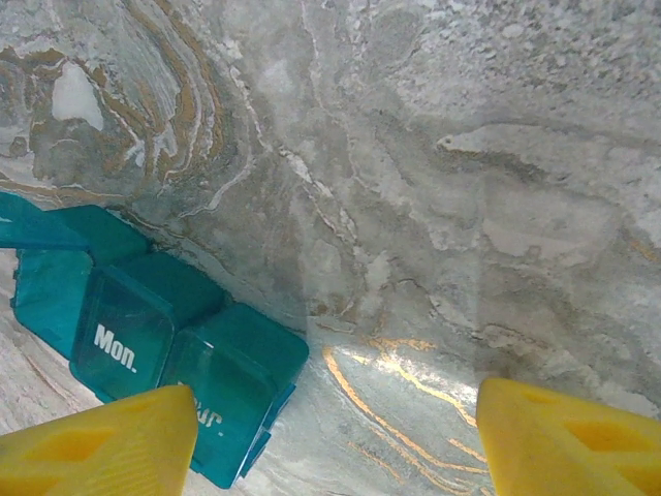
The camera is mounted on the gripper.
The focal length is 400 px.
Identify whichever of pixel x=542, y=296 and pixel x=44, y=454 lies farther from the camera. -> pixel x=542, y=296
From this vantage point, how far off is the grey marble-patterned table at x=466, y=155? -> around 8.5 cm
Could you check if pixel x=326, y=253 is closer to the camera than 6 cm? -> no
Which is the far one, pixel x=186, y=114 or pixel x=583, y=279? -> pixel x=186, y=114
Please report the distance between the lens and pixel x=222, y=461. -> around 10.0 cm
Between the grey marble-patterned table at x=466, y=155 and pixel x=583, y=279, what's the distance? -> around 3.5 cm
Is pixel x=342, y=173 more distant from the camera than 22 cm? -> no
